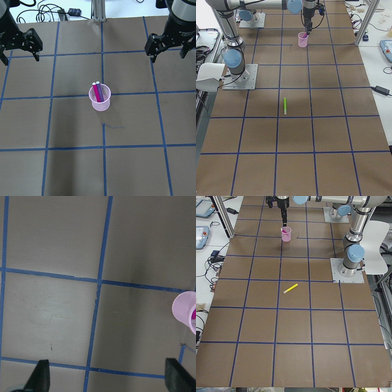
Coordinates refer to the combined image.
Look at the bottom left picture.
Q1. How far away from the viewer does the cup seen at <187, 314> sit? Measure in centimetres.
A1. 39.3

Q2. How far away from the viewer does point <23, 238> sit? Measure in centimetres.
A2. 45.3

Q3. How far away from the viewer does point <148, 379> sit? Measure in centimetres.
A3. 51.9

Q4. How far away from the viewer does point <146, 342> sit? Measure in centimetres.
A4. 50.1

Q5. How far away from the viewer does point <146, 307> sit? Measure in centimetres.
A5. 48.6

